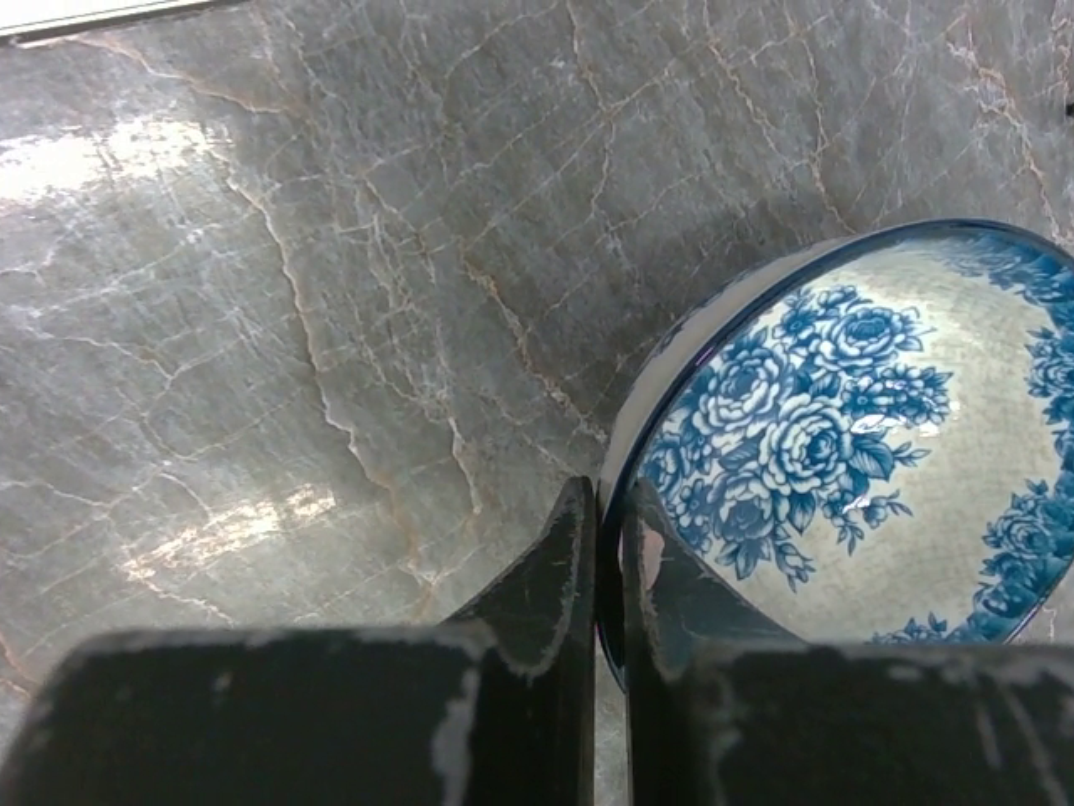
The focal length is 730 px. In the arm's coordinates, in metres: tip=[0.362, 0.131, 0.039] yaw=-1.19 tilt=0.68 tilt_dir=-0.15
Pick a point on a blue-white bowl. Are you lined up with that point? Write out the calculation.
Blue-white bowl: at (868, 423)
Going straight down, the gripper lands at: (565, 448)
Offset right in the picture ~ 0.071 m
Offset up in the picture ~ 0.004 m
Picture right, in the arm's axes = (cos(yaw), sin(yaw)) = (cos(-1.19), sin(-1.19)) = (0.372, -0.928)
Picture up, in the arm's axes = (-sin(yaw), cos(yaw)) = (0.928, 0.372)
Move = offset right * picture right + offset up * picture up = 0.071 * (0.372, -0.928) + 0.004 * (0.928, 0.372) = (0.030, -0.064) m
Goal = tip + move = (0.362, 0.131) + (0.030, -0.064) = (0.392, 0.067) m
Length of the move = sqrt(0.030**2 + (-0.064)**2) = 0.071 m
Lined up (within 0.02 m)? 0.071 >= 0.02, so no
